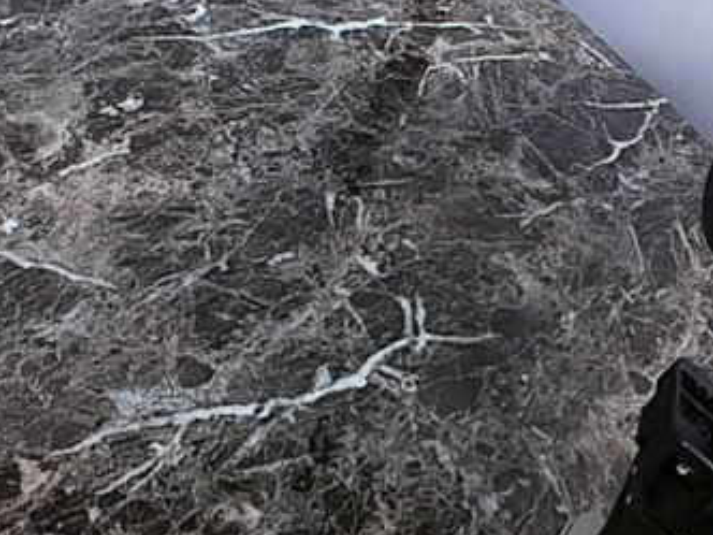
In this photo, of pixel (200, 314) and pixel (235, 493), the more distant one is pixel (200, 314).
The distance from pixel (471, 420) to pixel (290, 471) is 95 millimetres.
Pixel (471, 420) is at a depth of 347 millimetres.
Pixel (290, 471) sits 303 millimetres from the camera.
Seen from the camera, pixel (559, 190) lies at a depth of 477 millimetres.
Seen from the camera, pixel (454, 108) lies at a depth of 493 millimetres.
